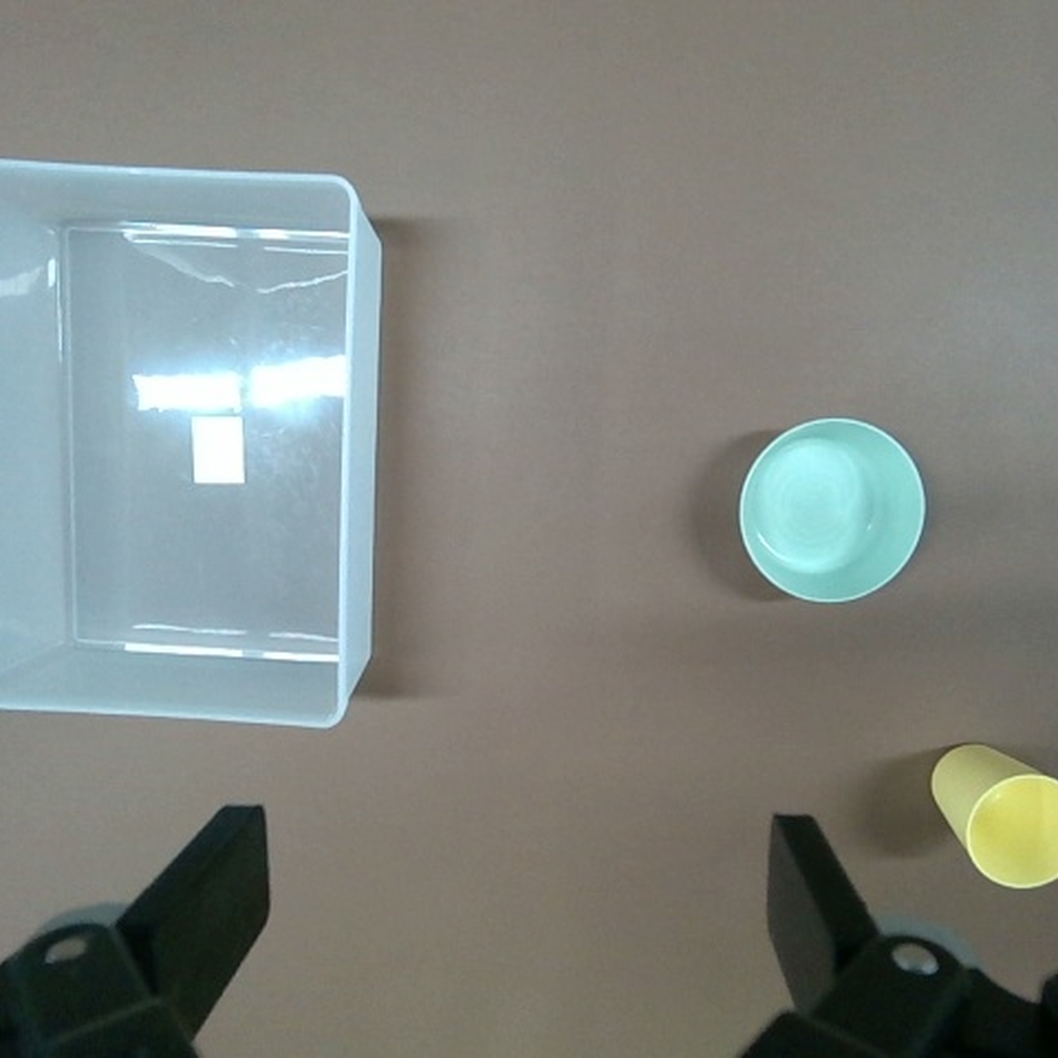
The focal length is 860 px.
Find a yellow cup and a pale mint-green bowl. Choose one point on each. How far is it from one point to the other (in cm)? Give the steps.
Yellow cup: pixel (1019, 821), depth ≈ 58.5 cm
Pale mint-green bowl: pixel (834, 494), depth ≈ 59.6 cm
Difference in the image plane ≈ 25.8 cm
Depth difference = 59.6 - 58.5 = 1.1 cm
Total distance = sqrt(difference in the image plane^2 + depth difference^2) = sqrt(25.8^2 + 1.1^2) = 25.8 cm
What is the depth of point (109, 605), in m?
0.611
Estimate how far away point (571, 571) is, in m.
0.605
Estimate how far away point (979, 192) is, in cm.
57.0
